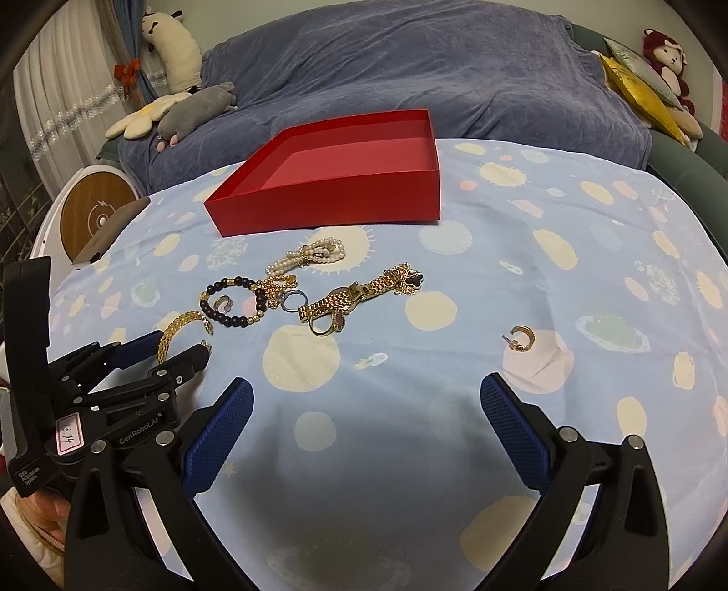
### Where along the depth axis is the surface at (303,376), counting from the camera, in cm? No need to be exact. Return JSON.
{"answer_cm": 17}

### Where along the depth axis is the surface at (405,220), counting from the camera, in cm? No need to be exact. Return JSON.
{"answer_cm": 24}

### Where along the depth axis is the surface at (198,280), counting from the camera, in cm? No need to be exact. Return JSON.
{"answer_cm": 25}

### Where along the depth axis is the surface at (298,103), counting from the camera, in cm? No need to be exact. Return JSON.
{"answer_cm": 82}

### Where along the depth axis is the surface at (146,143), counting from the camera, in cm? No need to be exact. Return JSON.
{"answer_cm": 88}

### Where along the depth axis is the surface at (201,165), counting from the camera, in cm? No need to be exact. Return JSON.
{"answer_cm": 88}

